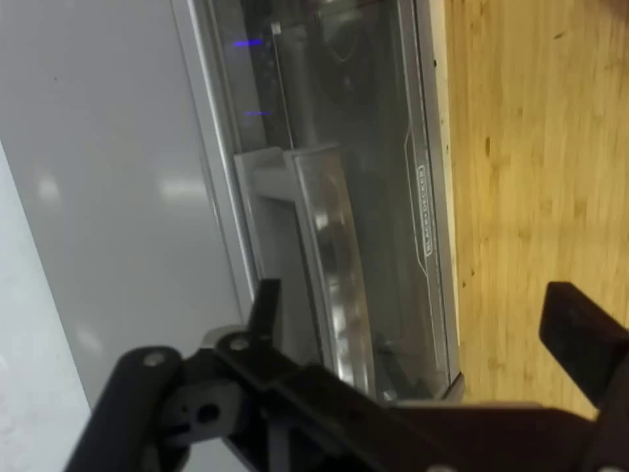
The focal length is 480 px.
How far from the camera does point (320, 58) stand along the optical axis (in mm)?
403

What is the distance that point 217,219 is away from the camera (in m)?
0.231

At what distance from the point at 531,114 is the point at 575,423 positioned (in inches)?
13.18

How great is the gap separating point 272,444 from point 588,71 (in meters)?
0.361

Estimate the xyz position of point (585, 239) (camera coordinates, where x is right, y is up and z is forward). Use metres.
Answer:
(0.216, -0.003, 0.379)

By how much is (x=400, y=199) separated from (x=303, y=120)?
0.120 meters

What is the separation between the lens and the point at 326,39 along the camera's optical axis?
15.47 inches

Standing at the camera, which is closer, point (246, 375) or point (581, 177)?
point (246, 375)

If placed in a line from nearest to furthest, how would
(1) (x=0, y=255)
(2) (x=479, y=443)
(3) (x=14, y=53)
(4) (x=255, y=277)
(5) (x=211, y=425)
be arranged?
(2) (x=479, y=443)
(5) (x=211, y=425)
(4) (x=255, y=277)
(3) (x=14, y=53)
(1) (x=0, y=255)

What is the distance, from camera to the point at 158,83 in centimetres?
22.3

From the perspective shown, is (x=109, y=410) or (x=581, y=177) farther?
(x=581, y=177)

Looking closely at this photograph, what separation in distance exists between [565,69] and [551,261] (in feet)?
0.499

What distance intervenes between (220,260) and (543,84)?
284mm

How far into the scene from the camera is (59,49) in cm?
25.8

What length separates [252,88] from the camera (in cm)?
22.0

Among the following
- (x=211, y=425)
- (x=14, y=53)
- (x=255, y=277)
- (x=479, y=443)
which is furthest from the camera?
(x=14, y=53)

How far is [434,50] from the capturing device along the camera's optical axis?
324 millimetres

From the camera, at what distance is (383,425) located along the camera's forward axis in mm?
80

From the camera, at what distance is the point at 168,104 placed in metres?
0.223

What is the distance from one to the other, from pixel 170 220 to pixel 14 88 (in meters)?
0.144

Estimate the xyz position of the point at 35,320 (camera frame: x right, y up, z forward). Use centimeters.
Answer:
(-23.8, -7.3, 41.6)

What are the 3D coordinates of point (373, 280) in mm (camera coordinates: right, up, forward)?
(55, -42, 449)

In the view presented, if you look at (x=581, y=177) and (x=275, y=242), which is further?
(x=581, y=177)
